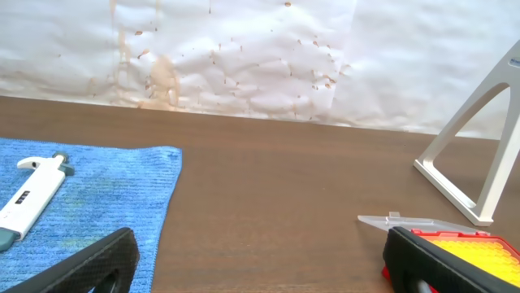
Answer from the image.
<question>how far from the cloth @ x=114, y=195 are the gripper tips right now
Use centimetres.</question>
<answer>The separation between the fingertips and the cloth @ x=114, y=195 measures 31.2 cm.</answer>
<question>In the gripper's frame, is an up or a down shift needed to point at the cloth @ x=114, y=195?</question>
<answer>In the tool frame, pointing straight at the cloth @ x=114, y=195 requires the gripper to move down.</answer>
